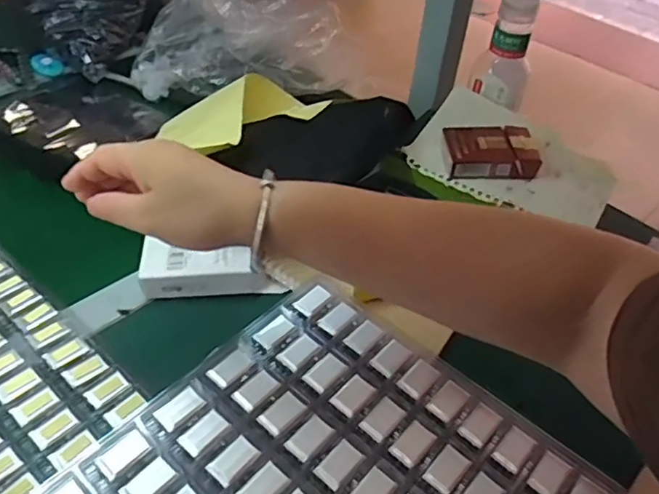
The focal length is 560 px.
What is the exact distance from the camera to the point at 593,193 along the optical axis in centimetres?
50.7

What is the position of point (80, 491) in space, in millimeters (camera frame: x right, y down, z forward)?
(-147, 145, 346)

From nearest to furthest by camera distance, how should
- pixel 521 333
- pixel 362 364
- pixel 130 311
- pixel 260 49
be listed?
pixel 521 333, pixel 362 364, pixel 130 311, pixel 260 49

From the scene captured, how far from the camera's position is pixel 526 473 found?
0.356 meters

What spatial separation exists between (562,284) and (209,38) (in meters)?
0.618

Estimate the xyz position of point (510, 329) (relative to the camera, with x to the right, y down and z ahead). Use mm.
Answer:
(115, 53, 351)

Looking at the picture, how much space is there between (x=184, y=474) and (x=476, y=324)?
204 mm

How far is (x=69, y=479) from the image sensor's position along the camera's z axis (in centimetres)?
35.1

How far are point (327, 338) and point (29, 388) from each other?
23.3cm

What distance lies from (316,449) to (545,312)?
0.170 metres

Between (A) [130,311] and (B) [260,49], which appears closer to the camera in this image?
(A) [130,311]

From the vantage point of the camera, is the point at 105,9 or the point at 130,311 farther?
the point at 105,9

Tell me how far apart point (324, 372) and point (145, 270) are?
204 millimetres

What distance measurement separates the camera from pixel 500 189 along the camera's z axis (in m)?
0.530

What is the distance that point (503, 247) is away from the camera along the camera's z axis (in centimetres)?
33.8

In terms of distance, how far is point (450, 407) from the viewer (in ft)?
1.281

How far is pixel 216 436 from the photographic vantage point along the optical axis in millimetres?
371

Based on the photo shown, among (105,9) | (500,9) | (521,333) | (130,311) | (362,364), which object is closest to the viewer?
(521,333)

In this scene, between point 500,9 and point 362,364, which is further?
point 500,9

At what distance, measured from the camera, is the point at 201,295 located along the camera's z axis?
0.534 meters

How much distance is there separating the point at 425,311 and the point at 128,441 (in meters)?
0.207

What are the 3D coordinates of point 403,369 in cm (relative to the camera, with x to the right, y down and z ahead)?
(5.4, 8.9, 40.9)

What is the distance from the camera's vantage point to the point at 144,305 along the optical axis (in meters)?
0.524
